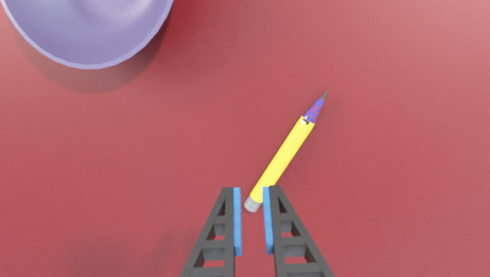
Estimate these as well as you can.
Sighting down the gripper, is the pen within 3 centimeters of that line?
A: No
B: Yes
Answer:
A
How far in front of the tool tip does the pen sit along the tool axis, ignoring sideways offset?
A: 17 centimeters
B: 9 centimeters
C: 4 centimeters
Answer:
B
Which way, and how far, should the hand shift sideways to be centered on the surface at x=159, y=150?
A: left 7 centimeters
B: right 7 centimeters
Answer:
A
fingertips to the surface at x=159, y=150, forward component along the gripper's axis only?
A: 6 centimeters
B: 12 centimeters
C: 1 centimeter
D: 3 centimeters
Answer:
B
